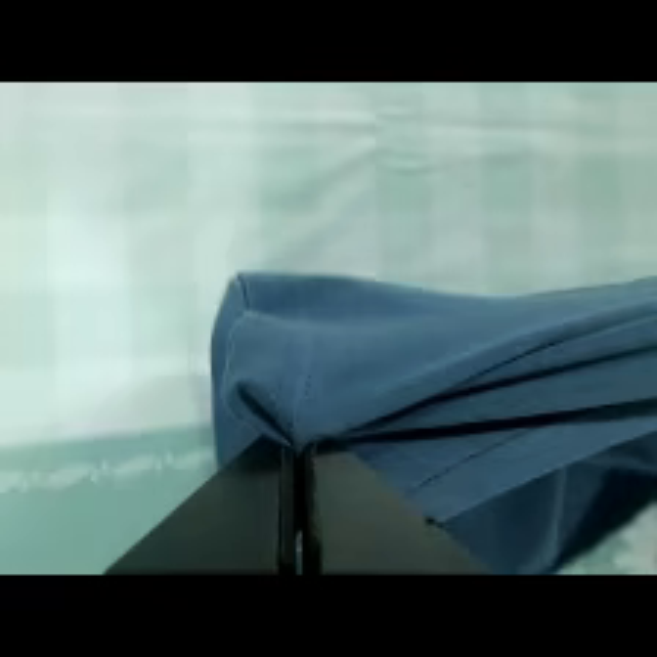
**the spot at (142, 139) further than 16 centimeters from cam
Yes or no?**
yes

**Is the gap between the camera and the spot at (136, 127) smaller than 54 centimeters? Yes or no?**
yes

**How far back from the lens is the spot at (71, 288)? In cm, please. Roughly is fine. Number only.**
38

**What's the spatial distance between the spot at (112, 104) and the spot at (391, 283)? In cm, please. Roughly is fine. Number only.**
19

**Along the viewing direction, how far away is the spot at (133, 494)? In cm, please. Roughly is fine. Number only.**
39

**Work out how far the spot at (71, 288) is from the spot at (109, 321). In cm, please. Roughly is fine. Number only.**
3

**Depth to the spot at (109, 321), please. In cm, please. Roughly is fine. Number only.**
38

